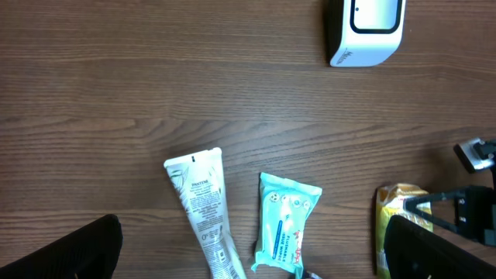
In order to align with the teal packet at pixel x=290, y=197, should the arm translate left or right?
Should be right.
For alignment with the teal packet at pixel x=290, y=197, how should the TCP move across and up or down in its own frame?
You'd move 5.7 cm right and 15.0 cm down.
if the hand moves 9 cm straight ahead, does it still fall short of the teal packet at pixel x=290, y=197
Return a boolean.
True
